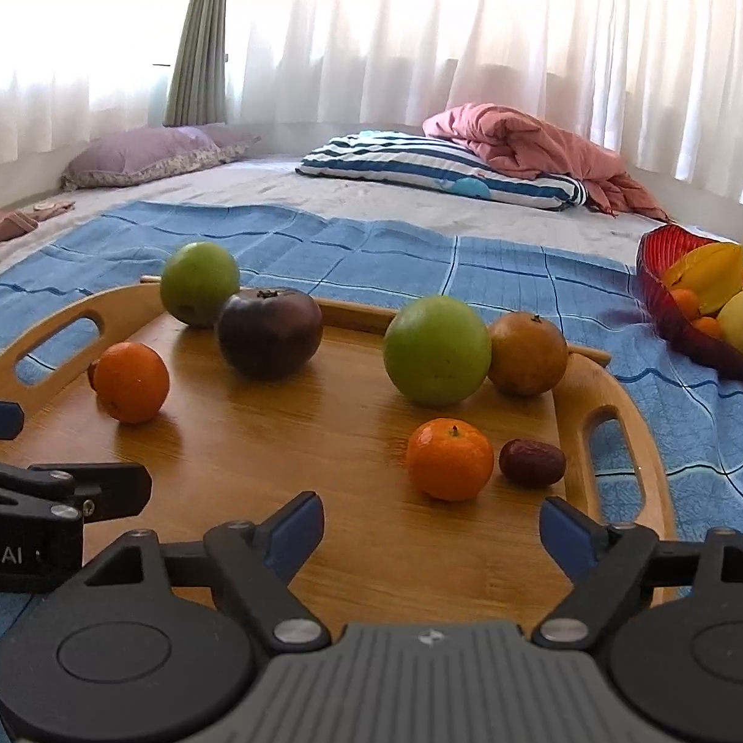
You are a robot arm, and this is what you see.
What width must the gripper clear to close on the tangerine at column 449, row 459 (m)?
0.038 meters

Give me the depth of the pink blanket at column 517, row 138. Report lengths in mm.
945 millimeters or so.

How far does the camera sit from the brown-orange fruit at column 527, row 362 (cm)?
Estimated at 25.4 centimeters.

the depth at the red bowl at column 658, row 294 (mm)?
About 396 millimeters from the camera.

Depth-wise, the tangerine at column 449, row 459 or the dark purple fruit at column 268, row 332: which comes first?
The tangerine, I think.

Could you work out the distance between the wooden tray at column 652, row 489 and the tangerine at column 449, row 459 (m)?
Around 0.087 meters.

